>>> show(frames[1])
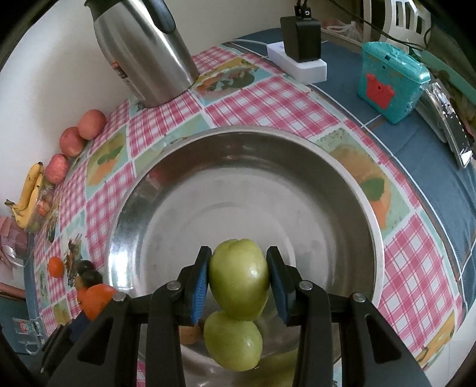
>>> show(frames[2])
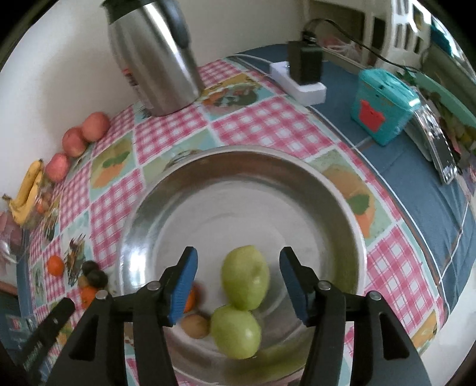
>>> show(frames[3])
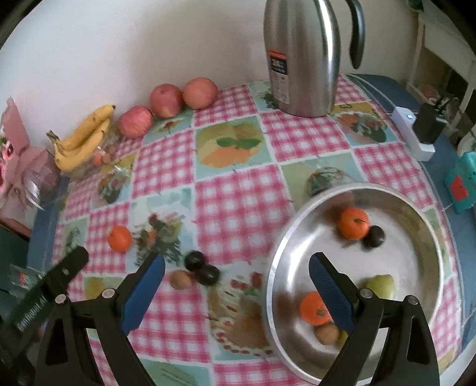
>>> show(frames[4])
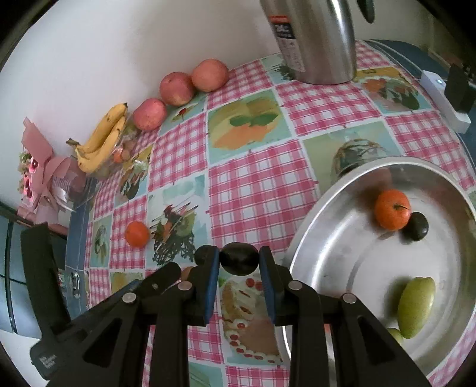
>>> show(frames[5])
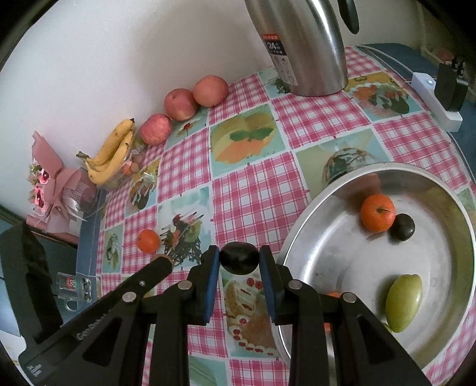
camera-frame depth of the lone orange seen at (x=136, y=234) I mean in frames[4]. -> The lone orange seen at (x=136, y=234) has a depth from the camera of 226mm.
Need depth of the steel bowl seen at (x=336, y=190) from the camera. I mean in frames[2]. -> The image puts the steel bowl seen at (x=336, y=190) at a depth of 140mm.
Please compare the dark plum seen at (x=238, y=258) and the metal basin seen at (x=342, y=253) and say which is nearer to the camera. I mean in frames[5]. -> The dark plum seen at (x=238, y=258) and the metal basin seen at (x=342, y=253) differ in depth, and the closer of them is the dark plum.
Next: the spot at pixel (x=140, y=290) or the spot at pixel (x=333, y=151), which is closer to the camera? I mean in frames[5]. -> Between the spot at pixel (x=333, y=151) and the spot at pixel (x=140, y=290), the nearer to the camera turns out to be the spot at pixel (x=140, y=290).
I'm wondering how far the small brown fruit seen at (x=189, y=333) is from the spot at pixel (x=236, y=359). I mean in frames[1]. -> The Euclidean distance from the spot at pixel (x=236, y=359) to the small brown fruit seen at (x=189, y=333) measures 47mm.
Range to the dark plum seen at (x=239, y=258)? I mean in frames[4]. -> Relative to the camera, the dark plum seen at (x=239, y=258) sits at a depth of 114mm.
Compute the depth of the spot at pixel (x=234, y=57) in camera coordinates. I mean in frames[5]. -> The camera depth at the spot at pixel (x=234, y=57) is 293mm.
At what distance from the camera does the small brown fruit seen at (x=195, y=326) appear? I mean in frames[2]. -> The depth of the small brown fruit seen at (x=195, y=326) is 130mm.
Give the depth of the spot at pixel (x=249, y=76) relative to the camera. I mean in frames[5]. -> The distance between the lens and the spot at pixel (x=249, y=76) is 329mm.
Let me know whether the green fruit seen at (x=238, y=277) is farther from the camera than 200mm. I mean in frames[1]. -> No.
